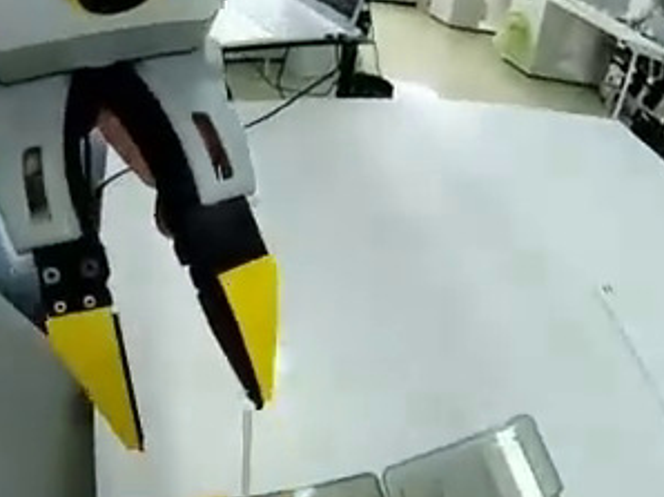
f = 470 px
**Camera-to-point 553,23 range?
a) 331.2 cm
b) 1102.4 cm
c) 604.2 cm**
a) 331.2 cm

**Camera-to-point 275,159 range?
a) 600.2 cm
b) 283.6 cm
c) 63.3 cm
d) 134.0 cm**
c) 63.3 cm

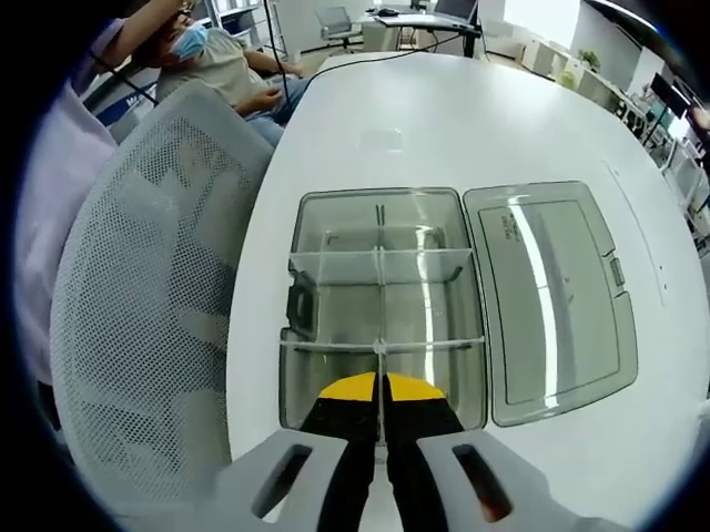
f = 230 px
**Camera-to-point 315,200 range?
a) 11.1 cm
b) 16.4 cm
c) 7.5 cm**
b) 16.4 cm

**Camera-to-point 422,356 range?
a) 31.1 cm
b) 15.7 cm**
b) 15.7 cm

